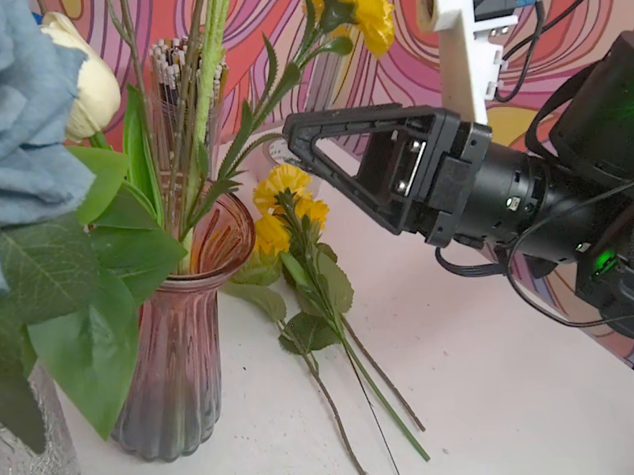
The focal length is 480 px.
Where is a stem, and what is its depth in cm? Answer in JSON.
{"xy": [345, 318], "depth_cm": 56.4}
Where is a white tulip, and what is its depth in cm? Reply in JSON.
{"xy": [100, 93], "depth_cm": 18.8}
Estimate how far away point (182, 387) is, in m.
0.355
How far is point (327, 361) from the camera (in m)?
0.526
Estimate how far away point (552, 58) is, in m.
0.624
